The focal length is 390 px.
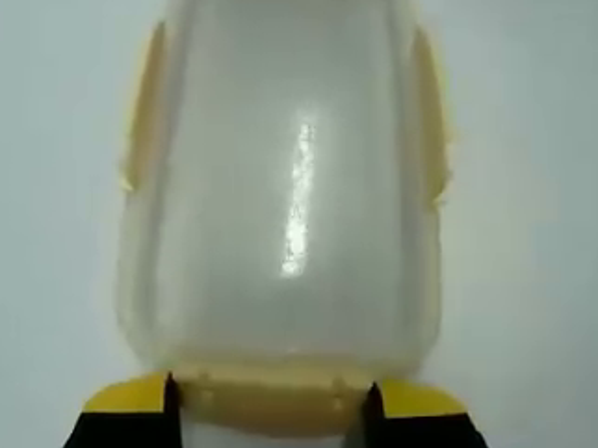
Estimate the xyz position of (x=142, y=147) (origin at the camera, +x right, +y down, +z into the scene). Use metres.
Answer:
(-0.062, -0.030, 0.145)

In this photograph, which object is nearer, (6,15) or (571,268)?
(571,268)

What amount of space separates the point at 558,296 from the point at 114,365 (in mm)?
181

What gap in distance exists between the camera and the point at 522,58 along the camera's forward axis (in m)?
0.162

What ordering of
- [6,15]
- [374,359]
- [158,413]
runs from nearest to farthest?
[158,413]
[374,359]
[6,15]

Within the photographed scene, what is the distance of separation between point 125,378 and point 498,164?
17.2 cm

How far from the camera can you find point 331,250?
0.137m

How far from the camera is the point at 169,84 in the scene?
151mm

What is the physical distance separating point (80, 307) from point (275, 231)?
84mm

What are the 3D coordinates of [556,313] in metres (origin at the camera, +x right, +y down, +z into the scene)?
(0.108, 0.039, 0.137)

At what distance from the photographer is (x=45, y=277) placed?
139mm

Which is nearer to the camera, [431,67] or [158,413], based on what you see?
[158,413]

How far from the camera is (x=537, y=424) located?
128 mm

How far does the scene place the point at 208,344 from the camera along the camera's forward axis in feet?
0.408

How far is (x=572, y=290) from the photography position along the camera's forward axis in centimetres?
13.9

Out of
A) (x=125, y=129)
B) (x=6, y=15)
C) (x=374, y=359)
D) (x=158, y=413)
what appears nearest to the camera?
(x=158, y=413)

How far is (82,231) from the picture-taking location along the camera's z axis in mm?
143

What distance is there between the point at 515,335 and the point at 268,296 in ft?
0.324

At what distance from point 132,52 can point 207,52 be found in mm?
40

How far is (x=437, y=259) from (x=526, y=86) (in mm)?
98

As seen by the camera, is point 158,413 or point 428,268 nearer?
point 158,413

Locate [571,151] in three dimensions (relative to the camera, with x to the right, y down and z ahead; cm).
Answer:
(13.0, -3.1, 15.2)

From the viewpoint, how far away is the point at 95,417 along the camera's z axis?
7.8cm
